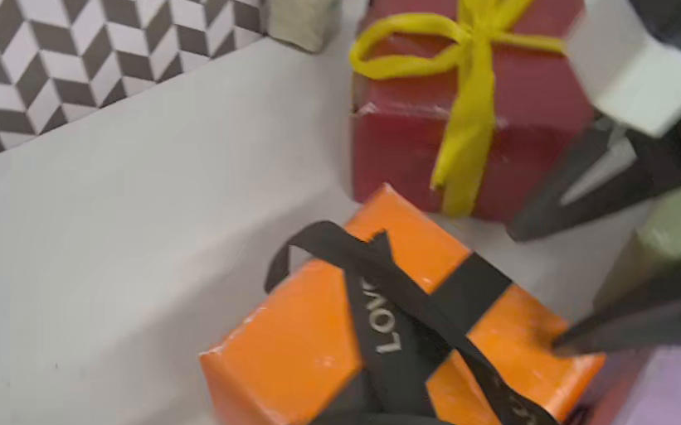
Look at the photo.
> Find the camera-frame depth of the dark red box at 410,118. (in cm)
approx. 35.6 cm
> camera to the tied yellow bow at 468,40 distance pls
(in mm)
approx. 376 mm
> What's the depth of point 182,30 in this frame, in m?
approx. 0.468 m
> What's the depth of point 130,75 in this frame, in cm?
approx. 45.7 cm
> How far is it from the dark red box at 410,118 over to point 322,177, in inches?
approx. 3.4 in
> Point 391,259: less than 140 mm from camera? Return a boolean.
false
